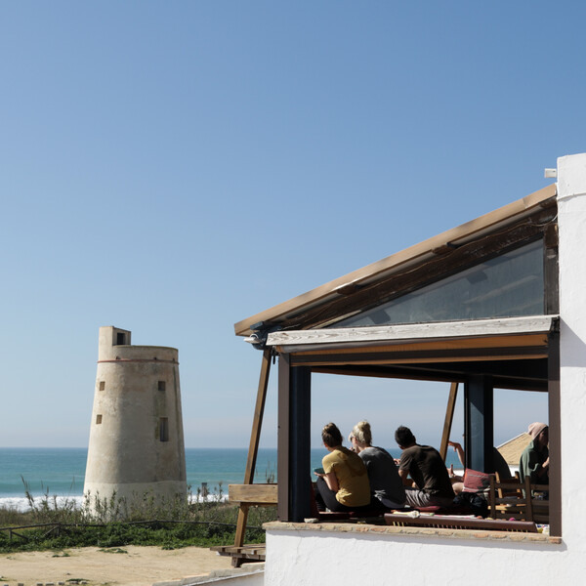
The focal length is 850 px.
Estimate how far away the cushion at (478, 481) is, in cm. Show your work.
Edges: (463, 480), (490, 480)
True size ≈ 31.6 cm
Size in the image = 490 - 463 = 27 px
Distance from the camera = focal length * true size / size in the image = 850 * 31.6 / 27 = 994.8 cm
